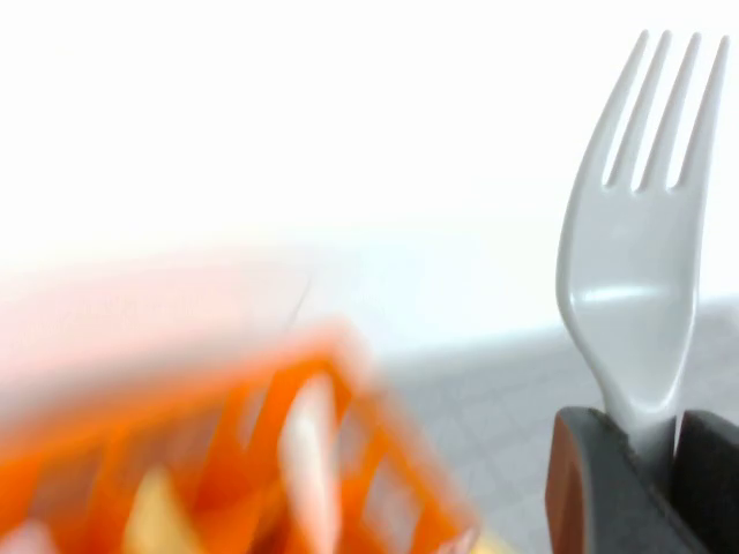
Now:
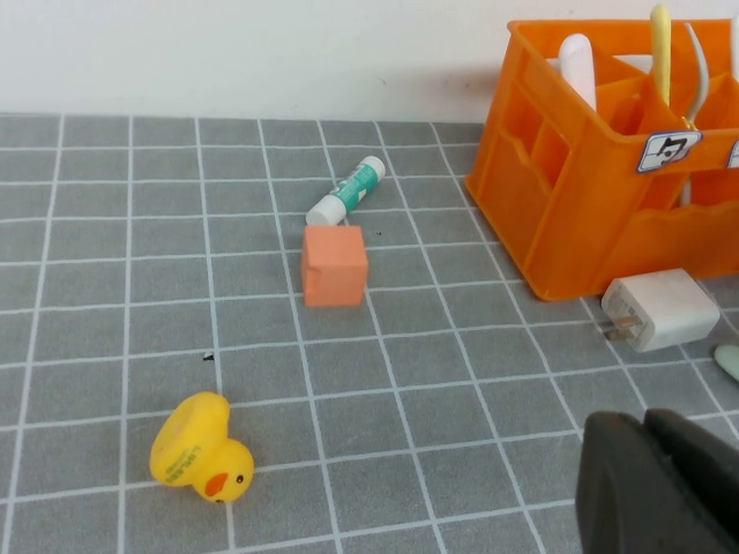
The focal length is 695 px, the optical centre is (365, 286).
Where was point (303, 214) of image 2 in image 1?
out of view
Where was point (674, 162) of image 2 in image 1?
out of view
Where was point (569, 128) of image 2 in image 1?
out of view
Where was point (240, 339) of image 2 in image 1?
out of view
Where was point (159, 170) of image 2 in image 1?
out of view
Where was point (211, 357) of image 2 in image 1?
out of view
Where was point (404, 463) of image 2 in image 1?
out of view
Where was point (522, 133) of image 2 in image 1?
out of view
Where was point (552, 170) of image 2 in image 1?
out of view
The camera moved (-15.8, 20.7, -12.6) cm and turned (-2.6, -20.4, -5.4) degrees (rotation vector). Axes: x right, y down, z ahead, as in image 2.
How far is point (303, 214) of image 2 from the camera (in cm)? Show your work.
Match in image 1: out of view, so can't triangulate
Estimated depth ≈ 52.7 cm
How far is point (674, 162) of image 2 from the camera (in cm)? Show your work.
Match in image 1: out of view, so can't triangulate
Estimated depth ≈ 40.9 cm
